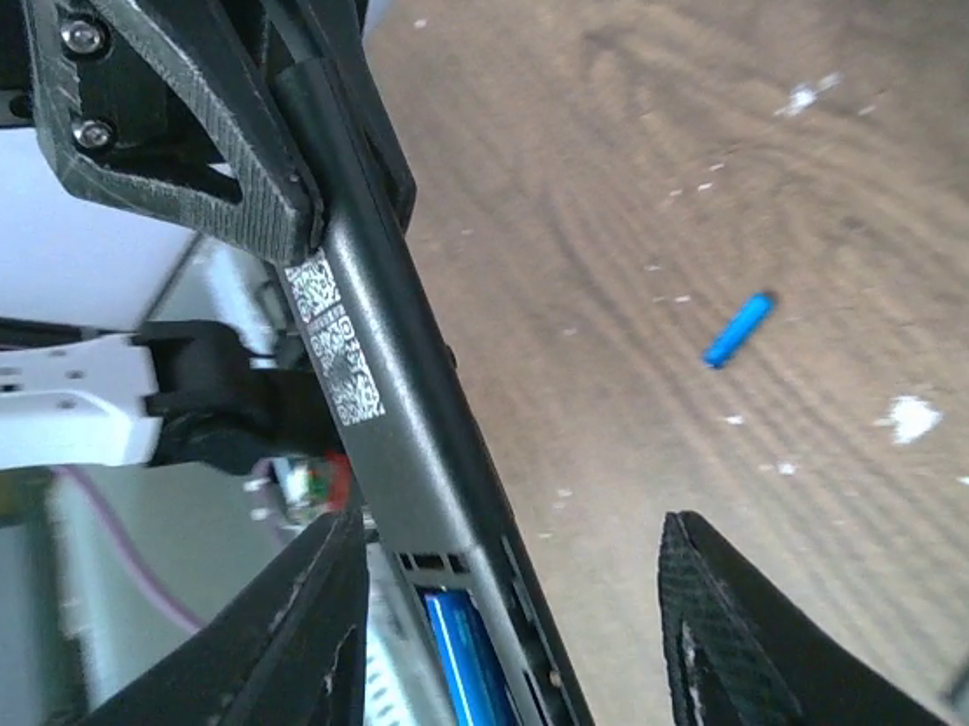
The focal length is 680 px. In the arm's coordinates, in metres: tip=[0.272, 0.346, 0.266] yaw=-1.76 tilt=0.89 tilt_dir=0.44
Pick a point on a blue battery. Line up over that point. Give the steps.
Blue battery: at (751, 315)
Where the gripper would land: (880, 500)
Error right in the image ~ -0.047 m
Error up in the image ~ 0.087 m
Image right, in the arm's axes = (cos(yaw), sin(yaw)) = (cos(-1.76), sin(-1.76)) = (-0.188, -0.982)
Image up, in the arm's axes = (-sin(yaw), cos(yaw)) = (0.982, -0.188)
Move = error right * image right + error up * image up = -0.047 * (-0.188, -0.982) + 0.087 * (0.982, -0.188) = (0.094, 0.030) m
Target = tip + move = (0.272, 0.346) + (0.094, 0.030) = (0.366, 0.376) m
Distance to move = sqrt(0.094**2 + 0.030**2) = 0.099 m
Already lined up (within 0.02 m)? 0.099 >= 0.02, so no
